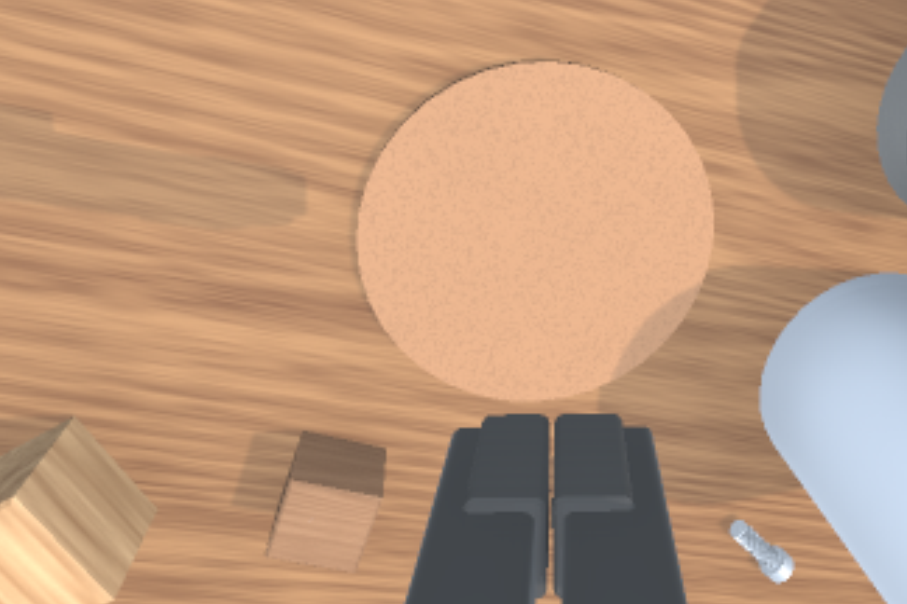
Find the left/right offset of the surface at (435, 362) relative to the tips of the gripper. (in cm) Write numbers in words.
Three centimetres left.
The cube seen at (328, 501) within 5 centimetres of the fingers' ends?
No.
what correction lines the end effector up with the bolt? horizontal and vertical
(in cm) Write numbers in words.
Six centimetres right; ten centimetres down.
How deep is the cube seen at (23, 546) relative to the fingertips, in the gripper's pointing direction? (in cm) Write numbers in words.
Six centimetres.
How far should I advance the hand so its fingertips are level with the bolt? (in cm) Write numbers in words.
Twelve centimetres.
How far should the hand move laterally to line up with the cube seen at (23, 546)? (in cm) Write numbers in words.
Twelve centimetres left.
